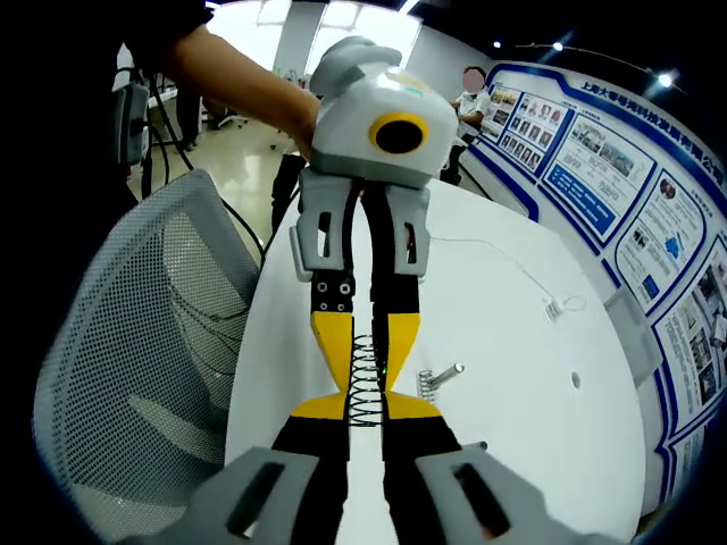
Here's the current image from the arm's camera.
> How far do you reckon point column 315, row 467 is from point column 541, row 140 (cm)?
About 341.7 cm, straight-line.
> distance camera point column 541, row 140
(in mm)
Looks like 1993 mm.
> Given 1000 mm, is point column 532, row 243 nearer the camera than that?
Yes.
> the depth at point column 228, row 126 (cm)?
Roughly 276.5 cm.
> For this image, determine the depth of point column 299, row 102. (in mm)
It's 154 mm away.
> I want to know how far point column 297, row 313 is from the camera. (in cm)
The depth is 28.0 cm.
